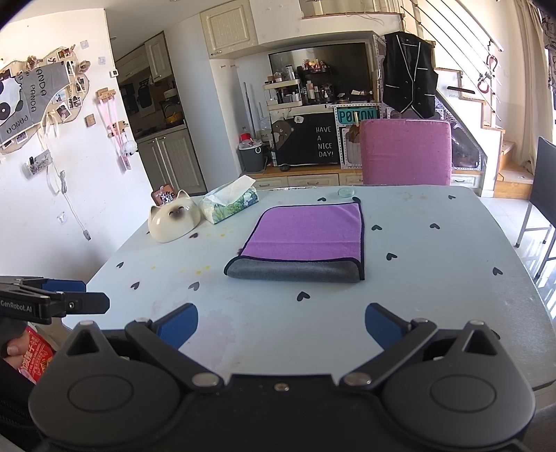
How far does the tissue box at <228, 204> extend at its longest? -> 18.0cm
